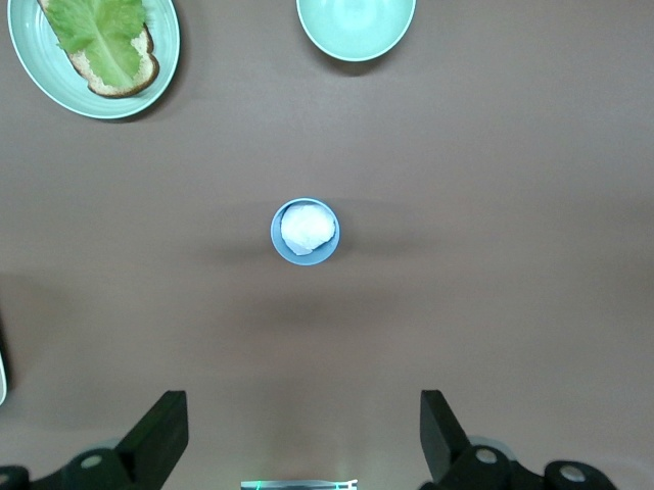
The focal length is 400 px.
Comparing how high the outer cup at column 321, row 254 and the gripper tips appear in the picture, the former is higher.
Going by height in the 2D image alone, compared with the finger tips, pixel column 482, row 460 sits lower.
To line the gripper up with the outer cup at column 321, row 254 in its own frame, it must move 2.7 cm up.
